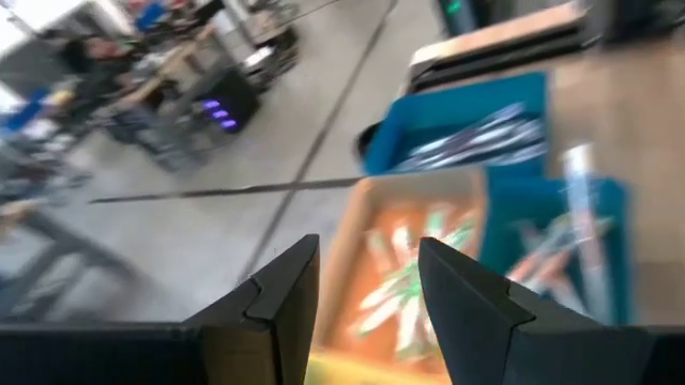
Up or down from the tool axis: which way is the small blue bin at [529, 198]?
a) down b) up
a
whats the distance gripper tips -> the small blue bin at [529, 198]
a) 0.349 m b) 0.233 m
a
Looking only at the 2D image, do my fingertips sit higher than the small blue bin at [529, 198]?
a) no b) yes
a
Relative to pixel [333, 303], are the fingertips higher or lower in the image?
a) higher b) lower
a
